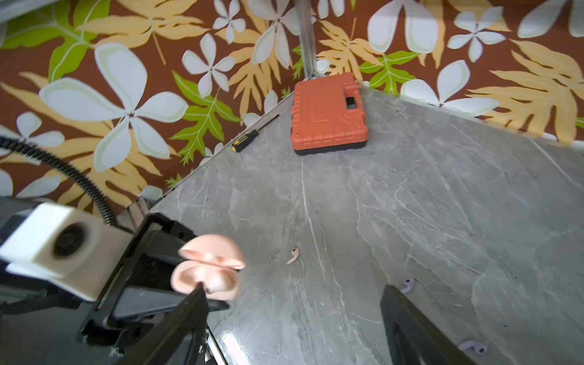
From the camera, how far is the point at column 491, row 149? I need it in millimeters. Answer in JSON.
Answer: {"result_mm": 447}
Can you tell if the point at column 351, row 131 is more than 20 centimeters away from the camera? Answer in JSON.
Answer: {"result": true}
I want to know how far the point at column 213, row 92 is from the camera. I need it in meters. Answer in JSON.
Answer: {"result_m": 0.610}
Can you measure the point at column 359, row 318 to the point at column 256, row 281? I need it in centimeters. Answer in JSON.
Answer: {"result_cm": 19.1}
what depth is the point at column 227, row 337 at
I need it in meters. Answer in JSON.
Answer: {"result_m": 0.354}
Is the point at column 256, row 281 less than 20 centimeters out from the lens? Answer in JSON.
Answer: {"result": false}
